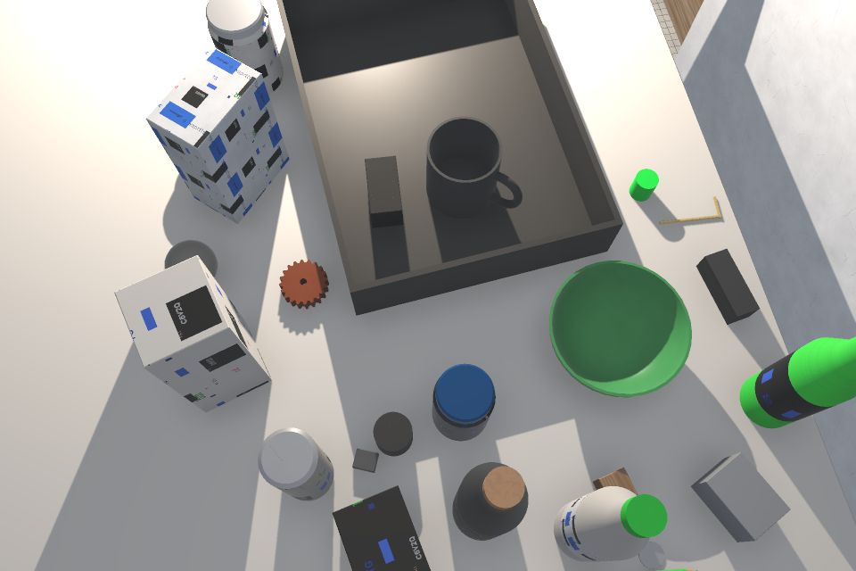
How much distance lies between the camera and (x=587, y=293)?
83.0cm

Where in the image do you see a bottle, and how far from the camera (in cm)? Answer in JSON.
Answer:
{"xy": [489, 501], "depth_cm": 55.0}

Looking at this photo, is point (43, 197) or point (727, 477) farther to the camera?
point (43, 197)

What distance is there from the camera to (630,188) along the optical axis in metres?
0.890

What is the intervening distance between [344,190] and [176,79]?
27.1cm

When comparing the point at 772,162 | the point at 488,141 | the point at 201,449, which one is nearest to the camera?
the point at 201,449

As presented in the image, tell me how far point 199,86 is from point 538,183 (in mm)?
398

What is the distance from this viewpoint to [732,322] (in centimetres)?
83.7

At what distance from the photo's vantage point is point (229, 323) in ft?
2.134

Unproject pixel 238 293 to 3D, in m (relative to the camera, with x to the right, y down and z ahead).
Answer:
(-0.215, 0.010, 0.849)

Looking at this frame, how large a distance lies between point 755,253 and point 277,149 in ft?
3.437

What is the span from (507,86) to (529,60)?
4.7 cm

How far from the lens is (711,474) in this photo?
2.458ft

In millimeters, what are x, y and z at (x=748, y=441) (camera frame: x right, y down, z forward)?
(340, 165, 794)

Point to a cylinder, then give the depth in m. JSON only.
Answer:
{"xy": [644, 185], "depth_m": 0.866}

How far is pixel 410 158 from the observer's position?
90.9 cm

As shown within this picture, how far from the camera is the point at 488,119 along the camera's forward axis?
929mm

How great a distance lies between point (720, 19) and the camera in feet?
4.788
